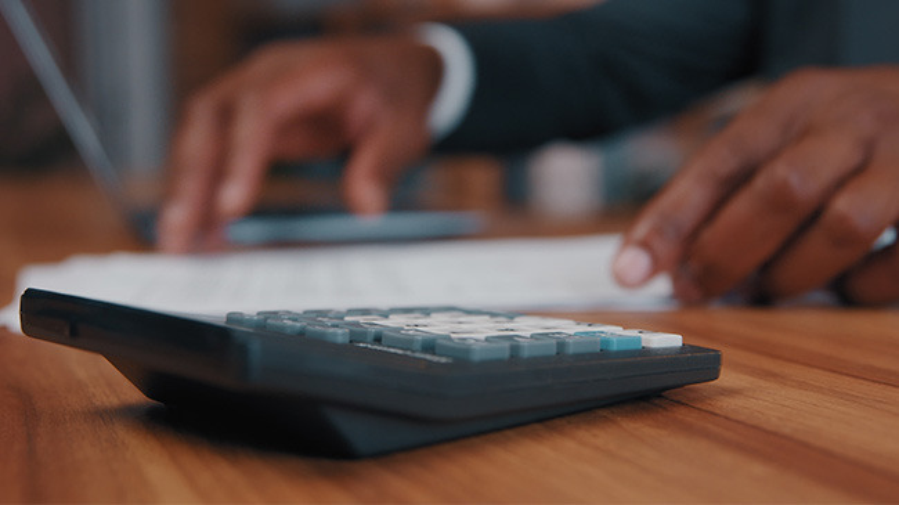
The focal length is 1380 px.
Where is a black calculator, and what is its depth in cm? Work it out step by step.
Pixel: (369, 367)
Edge pixels: (26, 334), (712, 378)
Size in the image = √((712 − 26)² + (378 − 334)²) = 687 px
Physical size ≈ 17.7 cm
Depth = focal length × physical size / size in the image = 1380 × 17.7 / 687 = 35.6 cm
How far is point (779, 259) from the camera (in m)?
0.520
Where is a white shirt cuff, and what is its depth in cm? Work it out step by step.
Pixel: (451, 78)
Edge pixels: (446, 25), (450, 133)
Size in the image = √((450 − 446)² + (133 − 25)²) = 108 px
Physical size ≈ 7.0 cm
Depth = focal length × physical size / size in the image = 1380 × 7.0 / 108 = 89.4 cm
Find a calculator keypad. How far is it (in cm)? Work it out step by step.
Pixel: (454, 332)
Edge pixels: (226, 320), (678, 345)
Size in the image = √((678 − 226)² + (345 − 320)²) = 453 px
Physical size ≈ 12.4 cm
Depth = focal length × physical size / size in the image = 1380 × 12.4 / 453 = 37.8 cm
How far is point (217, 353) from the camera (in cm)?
33.5
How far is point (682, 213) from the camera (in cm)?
52.0
